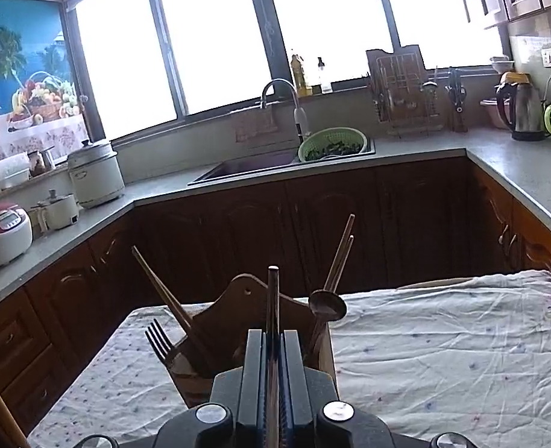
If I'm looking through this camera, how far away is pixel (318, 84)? Approximately 1.84 m.
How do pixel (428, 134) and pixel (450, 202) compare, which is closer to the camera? Closer: pixel (450, 202)
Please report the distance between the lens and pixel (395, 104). Roughly 1.58 m from the viewpoint.
